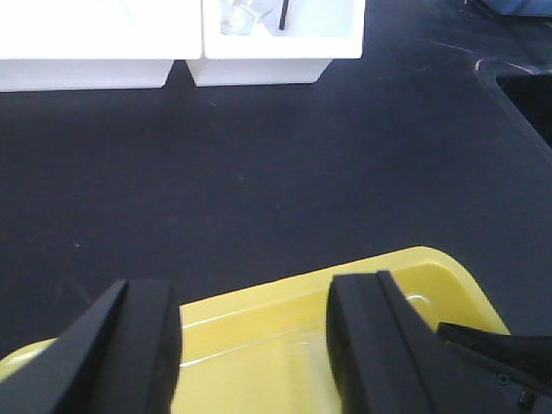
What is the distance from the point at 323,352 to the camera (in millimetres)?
363

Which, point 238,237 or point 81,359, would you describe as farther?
point 238,237

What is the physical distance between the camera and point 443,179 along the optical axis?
0.513 metres

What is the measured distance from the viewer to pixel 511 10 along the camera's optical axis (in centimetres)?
73.4

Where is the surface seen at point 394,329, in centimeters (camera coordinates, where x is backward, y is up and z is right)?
(-9.9, -2.2, 2.1)

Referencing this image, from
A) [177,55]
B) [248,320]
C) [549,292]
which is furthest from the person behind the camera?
[549,292]

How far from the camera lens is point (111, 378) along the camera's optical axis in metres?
0.085

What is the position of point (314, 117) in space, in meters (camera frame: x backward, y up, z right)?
(-0.497, 0.084, 0.036)

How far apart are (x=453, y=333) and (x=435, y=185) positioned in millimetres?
189

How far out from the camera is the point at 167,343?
0.335 ft

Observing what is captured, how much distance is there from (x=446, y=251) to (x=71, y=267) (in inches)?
11.77

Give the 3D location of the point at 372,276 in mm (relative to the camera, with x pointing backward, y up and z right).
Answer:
(-116, -15, 20)

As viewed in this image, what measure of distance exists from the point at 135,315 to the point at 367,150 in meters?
0.416

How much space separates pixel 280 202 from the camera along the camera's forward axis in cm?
42.1

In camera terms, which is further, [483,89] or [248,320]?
[483,89]

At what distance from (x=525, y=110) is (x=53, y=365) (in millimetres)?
673

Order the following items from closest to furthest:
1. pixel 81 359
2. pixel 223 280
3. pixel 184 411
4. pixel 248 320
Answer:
pixel 81 359 → pixel 184 411 → pixel 248 320 → pixel 223 280

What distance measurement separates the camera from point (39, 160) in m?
0.365

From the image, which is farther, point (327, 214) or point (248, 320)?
point (327, 214)

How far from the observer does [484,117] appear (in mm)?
603

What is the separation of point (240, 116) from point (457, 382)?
0.398m

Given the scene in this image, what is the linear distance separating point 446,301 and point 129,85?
0.302m

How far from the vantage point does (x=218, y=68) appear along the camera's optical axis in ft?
1.474
